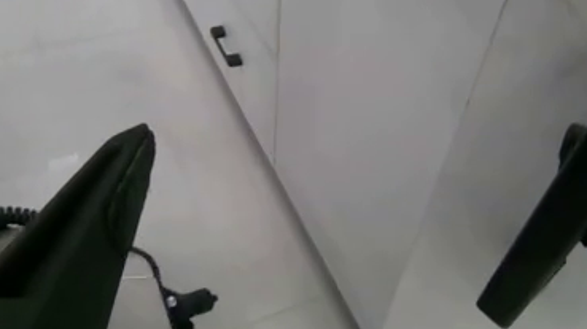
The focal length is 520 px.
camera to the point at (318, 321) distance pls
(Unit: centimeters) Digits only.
74.3

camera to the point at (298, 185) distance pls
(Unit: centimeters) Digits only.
72.3

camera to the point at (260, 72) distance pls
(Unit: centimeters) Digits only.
76.3

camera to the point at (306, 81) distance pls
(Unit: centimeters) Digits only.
59.5

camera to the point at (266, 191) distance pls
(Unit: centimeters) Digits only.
88.7

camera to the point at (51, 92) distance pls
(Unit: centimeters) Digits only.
104.7

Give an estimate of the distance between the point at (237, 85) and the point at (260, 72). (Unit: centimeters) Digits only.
15.2

